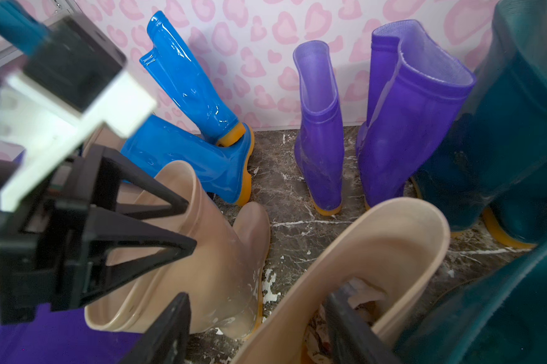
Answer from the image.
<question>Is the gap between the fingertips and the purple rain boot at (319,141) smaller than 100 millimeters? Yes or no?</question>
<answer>no</answer>
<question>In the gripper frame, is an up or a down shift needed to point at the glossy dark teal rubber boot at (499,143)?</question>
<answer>up</answer>
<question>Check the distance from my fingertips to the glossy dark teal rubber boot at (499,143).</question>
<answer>~279 millimeters</answer>
